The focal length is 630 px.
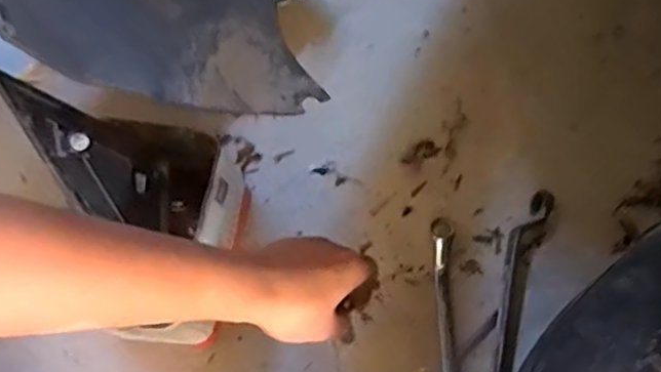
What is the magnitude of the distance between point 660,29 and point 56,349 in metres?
0.697

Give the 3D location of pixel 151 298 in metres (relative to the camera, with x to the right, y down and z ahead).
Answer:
(-0.090, 0.059, 0.334)

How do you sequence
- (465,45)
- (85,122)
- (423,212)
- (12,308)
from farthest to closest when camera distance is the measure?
(465,45) > (423,212) > (85,122) > (12,308)

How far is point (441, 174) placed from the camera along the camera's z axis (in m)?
0.628

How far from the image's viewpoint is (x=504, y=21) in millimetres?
695

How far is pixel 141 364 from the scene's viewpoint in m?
0.592

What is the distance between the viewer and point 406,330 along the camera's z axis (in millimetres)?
569

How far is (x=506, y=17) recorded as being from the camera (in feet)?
2.282

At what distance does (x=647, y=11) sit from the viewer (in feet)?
2.260

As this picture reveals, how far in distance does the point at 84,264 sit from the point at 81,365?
331 mm

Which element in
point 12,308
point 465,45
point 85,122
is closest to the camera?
point 12,308

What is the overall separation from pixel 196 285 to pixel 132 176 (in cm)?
24.4

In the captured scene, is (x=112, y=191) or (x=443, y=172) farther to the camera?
(x=443, y=172)

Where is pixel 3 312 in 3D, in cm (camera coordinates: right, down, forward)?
(-14.3, 5.7, 29.7)

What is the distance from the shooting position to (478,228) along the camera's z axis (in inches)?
23.61

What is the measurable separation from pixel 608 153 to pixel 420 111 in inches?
7.75

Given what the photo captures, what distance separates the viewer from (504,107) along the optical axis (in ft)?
2.147

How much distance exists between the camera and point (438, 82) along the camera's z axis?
67.6cm

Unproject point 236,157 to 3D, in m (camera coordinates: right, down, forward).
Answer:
(-0.090, -0.027, 0.652)

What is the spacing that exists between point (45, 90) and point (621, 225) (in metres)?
0.515

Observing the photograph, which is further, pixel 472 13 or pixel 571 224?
pixel 472 13

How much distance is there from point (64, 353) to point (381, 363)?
0.292m
